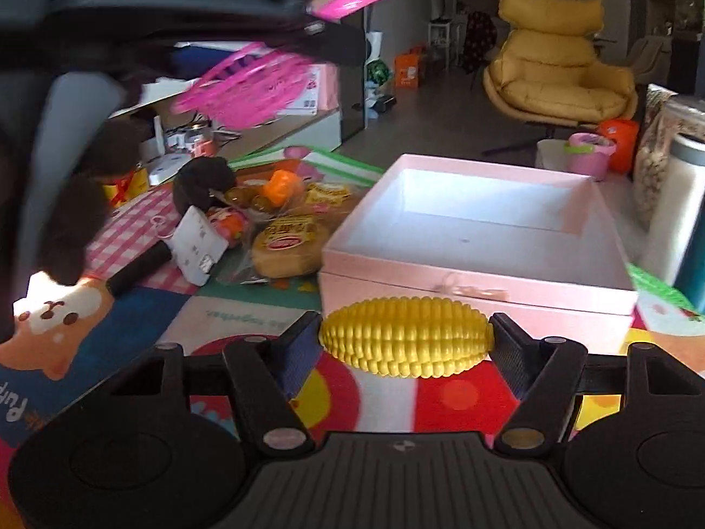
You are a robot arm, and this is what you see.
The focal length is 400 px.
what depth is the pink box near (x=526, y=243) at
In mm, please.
~376 millimeters

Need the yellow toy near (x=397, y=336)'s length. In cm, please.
~5.3 centimeters

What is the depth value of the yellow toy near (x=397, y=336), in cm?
~11.4 centimeters

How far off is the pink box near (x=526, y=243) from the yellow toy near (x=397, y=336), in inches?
~11.4 inches

